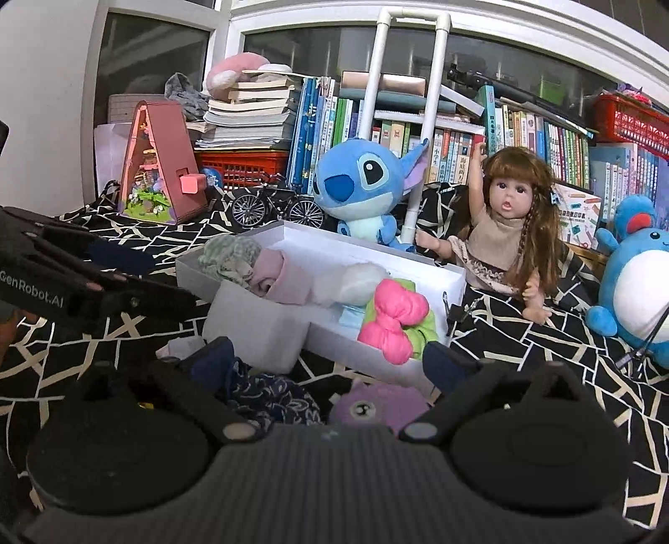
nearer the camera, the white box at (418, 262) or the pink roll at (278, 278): pink roll
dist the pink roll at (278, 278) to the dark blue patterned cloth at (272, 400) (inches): 7.3
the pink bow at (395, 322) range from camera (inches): 9.2
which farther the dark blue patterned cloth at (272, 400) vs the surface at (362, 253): surface at (362, 253)
